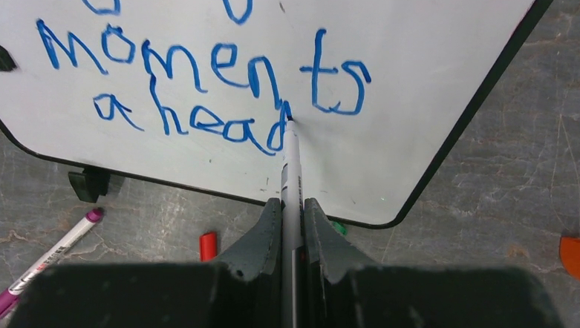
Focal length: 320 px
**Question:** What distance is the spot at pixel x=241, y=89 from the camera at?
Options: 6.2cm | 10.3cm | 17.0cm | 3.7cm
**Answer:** 17.0cm

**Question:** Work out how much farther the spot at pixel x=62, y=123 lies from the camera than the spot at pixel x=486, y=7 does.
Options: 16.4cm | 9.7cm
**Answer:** 9.7cm

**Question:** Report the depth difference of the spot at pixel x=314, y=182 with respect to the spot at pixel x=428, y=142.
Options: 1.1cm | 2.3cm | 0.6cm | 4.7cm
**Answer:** 4.7cm

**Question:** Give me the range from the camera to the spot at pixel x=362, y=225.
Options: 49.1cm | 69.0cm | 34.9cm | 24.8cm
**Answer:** 24.8cm

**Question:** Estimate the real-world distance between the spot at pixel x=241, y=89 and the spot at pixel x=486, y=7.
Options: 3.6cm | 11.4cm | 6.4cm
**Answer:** 11.4cm

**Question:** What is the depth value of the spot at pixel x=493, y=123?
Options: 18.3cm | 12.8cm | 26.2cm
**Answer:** 26.2cm

